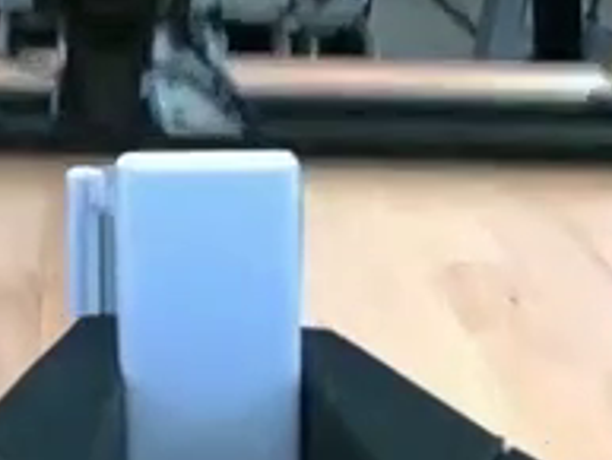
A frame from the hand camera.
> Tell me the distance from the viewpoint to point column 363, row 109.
The camera is 656 mm from point column 363, row 109.
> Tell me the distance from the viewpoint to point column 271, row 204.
The camera is 92 mm from point column 271, row 204.
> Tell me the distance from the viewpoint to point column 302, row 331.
The camera is 103 mm from point column 302, row 331.
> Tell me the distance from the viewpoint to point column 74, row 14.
The camera is 559 mm from point column 74, row 14.
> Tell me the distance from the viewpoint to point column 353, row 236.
The camera is 539 mm from point column 353, row 236.
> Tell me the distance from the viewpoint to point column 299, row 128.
The camera is 616 mm from point column 299, row 128.
